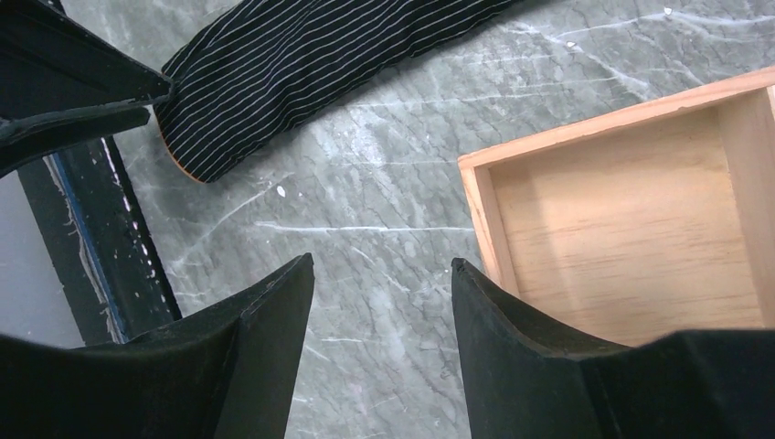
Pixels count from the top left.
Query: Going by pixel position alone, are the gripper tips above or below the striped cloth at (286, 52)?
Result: Below.
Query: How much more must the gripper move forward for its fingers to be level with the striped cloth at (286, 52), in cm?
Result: 13.8cm.
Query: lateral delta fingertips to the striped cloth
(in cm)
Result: Left: 5.7cm.
